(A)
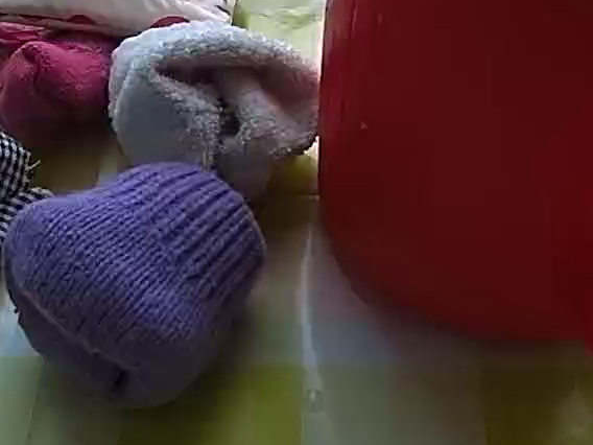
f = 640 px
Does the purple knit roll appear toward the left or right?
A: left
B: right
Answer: A
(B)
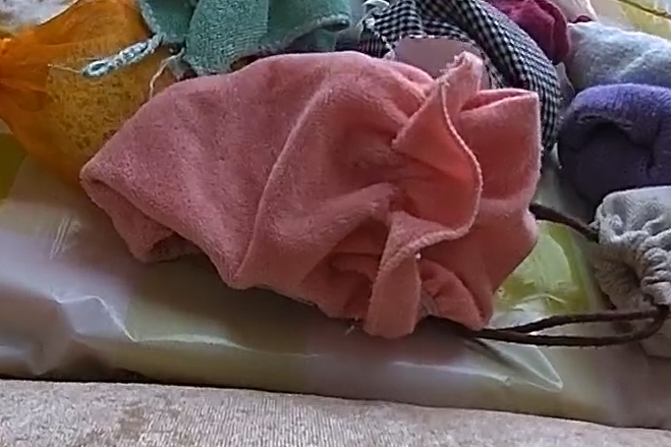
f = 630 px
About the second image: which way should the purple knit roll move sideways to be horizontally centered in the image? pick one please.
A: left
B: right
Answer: A
